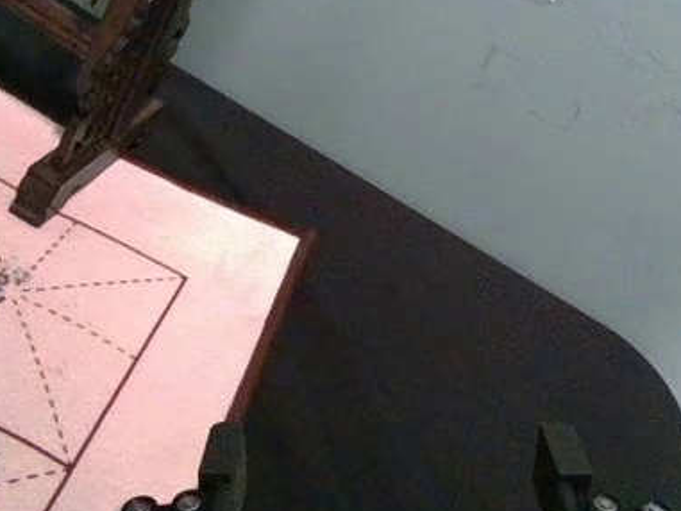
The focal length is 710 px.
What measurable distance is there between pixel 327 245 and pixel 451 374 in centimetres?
9.0

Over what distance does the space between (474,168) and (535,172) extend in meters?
0.037

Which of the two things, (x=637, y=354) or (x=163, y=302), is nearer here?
(x=163, y=302)

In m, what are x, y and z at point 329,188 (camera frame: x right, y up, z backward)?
(-0.006, 0.039, -0.408)

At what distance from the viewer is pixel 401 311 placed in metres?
0.362

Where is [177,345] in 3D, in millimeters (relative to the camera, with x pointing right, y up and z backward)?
(-62, -35, -275)

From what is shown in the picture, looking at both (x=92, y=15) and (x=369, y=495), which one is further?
(x=92, y=15)

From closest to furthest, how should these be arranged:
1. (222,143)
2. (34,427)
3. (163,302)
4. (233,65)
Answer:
1. (34,427)
2. (163,302)
3. (222,143)
4. (233,65)

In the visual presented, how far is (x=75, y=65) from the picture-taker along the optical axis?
364mm

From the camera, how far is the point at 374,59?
401 mm

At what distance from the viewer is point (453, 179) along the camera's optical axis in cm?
43.3

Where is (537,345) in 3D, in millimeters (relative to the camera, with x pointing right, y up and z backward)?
(115, -52, -410)

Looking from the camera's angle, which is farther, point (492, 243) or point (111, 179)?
point (492, 243)

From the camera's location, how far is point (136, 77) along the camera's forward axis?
28.5 cm

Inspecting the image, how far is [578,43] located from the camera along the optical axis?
381 mm

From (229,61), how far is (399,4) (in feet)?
0.346

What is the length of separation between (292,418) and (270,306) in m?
0.054

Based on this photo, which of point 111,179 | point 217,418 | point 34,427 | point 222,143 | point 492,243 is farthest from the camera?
point 492,243

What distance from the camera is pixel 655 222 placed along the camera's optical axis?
43.1 cm

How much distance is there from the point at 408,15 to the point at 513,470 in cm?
24.5

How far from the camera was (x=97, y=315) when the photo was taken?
0.265 m

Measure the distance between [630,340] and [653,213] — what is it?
0.323 ft

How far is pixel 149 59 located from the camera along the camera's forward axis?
11.04 inches
